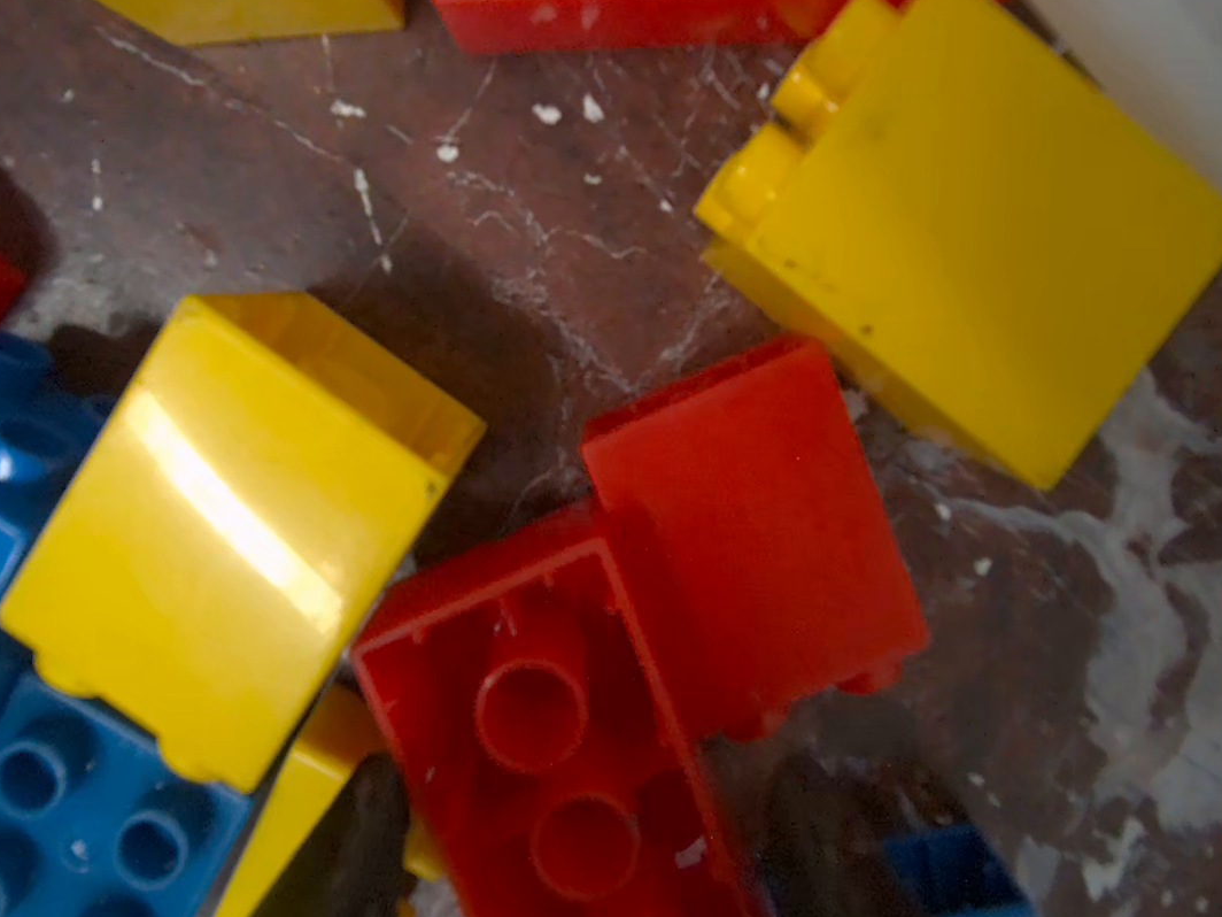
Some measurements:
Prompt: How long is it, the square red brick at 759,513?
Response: 3.9 cm.

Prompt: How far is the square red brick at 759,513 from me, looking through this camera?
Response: 9.3 cm.

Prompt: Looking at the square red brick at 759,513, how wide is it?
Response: 2.7 cm.

